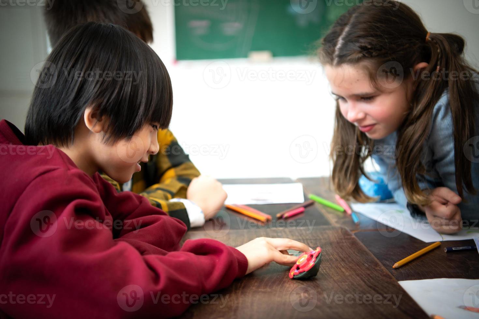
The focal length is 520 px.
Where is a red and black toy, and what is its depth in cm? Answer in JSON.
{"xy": [306, 265], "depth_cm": 76.8}
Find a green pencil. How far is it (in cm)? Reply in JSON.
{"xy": [326, 202], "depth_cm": 116.9}
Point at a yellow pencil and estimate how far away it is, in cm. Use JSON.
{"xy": [416, 255], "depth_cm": 86.8}
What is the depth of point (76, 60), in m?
0.77
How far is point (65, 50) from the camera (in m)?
0.78
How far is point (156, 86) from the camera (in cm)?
81.1
